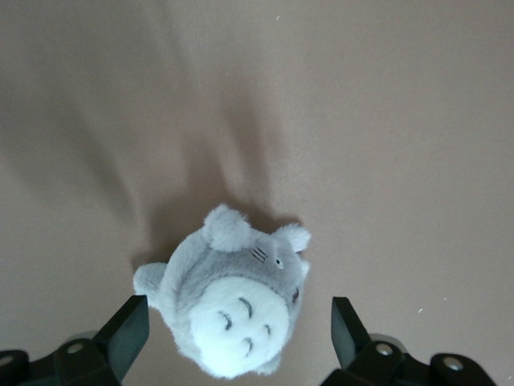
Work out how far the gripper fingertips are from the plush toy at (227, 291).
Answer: approx. 18 millimetres
